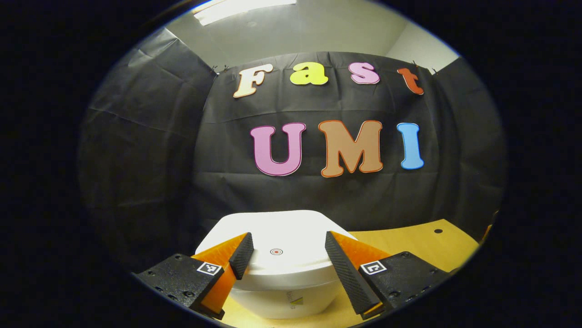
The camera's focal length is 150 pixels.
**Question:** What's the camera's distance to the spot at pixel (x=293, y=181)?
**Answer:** 71.2 cm.

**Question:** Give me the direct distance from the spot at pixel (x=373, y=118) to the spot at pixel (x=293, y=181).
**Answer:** 54.9 cm.

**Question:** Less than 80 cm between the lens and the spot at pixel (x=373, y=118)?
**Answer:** Yes.

